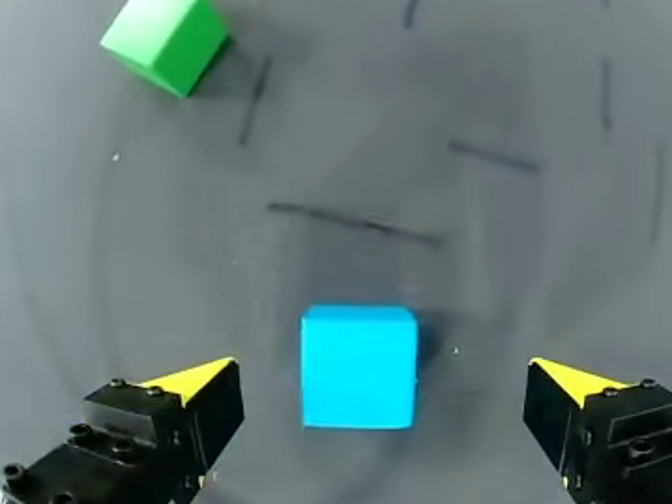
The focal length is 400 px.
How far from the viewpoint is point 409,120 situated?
0.127 meters

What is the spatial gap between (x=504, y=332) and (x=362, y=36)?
0.117m

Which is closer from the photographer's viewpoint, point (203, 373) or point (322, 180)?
point (203, 373)

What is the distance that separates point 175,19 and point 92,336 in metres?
0.123

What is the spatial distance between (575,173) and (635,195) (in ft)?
0.097

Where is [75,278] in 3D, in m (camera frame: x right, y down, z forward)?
(-0.110, 0.012, 0.140)

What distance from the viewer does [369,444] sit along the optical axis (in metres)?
0.130

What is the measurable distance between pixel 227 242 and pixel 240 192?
1.8cm

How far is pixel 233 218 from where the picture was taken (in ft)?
0.435

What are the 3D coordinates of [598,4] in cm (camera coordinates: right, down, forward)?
(11.0, -10.8, 11.9)

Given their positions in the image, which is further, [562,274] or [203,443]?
[562,274]

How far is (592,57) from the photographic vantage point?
12.0 cm

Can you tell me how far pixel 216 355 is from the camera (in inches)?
5.28

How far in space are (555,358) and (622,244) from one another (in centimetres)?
5.1

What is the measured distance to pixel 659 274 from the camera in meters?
0.119

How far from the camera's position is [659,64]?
116 millimetres

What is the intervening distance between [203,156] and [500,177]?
0.343 feet

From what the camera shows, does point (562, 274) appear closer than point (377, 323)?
No

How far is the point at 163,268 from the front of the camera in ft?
0.444

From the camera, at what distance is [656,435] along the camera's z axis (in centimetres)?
5.4

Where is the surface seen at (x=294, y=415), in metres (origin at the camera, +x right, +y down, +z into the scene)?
(-0.016, 0.057, 0.132)
